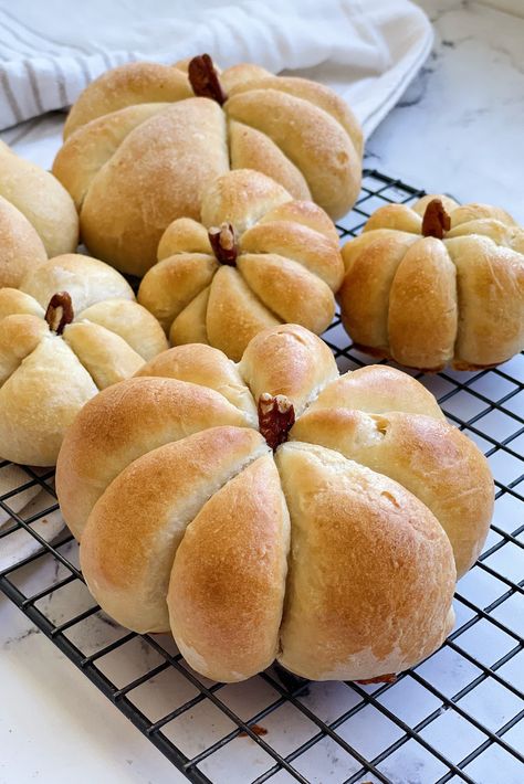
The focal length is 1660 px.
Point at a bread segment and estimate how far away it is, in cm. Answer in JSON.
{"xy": [358, 571], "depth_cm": 41.2}
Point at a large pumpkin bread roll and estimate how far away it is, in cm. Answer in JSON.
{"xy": [275, 510], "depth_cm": 42.0}
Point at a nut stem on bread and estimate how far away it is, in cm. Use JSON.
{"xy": [275, 417], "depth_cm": 43.8}
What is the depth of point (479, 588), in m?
0.47
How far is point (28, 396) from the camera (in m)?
0.49
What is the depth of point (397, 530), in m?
0.42
